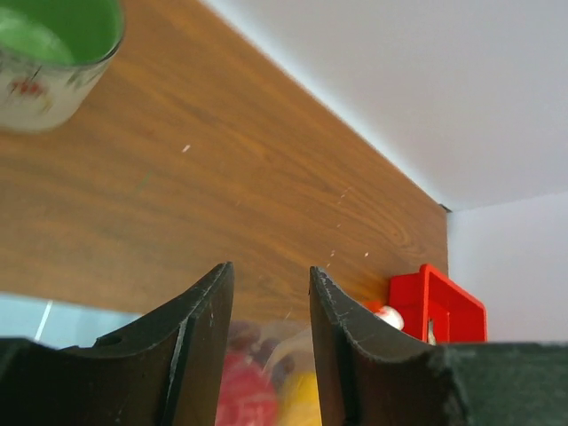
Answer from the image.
Input: How far from the camera would you say point (416, 97) is?
Output: 57.7 cm
Input: Using depth, how far is point (522, 145) from point (98, 192)?
Output: 71.9 cm
Input: Depth reading at point (98, 192)?
Output: 31.4 cm
